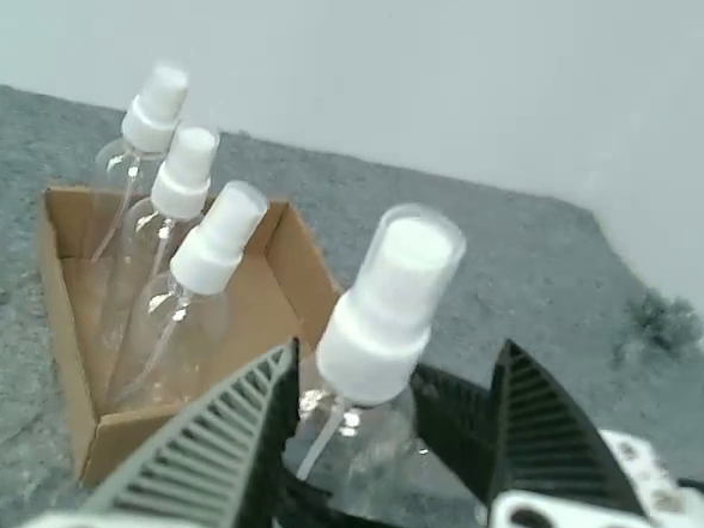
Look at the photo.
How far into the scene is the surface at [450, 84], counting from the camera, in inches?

25.8 inches

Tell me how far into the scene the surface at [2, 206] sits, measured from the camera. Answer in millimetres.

446 millimetres

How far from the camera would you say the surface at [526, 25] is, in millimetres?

618 millimetres

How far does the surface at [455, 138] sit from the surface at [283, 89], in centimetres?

24.2 centimetres

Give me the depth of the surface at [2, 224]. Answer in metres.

0.433 metres

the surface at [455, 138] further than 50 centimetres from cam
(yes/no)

yes

